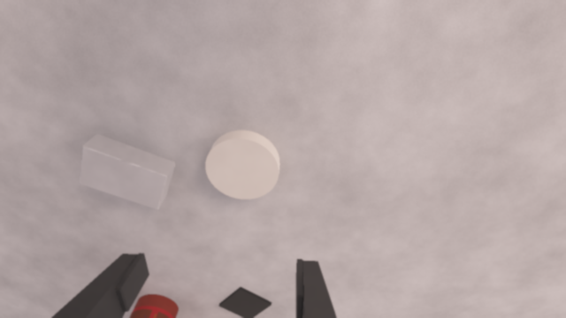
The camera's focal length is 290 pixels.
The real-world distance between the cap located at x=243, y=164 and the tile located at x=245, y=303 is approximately 20.6 cm.
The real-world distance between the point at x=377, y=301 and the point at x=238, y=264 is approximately 16.9 cm.
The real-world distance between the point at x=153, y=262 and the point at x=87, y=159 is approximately 14.9 cm.
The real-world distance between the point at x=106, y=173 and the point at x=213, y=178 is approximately 8.4 cm.
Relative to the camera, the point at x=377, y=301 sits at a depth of 34.4 cm.
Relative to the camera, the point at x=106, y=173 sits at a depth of 23.3 cm.
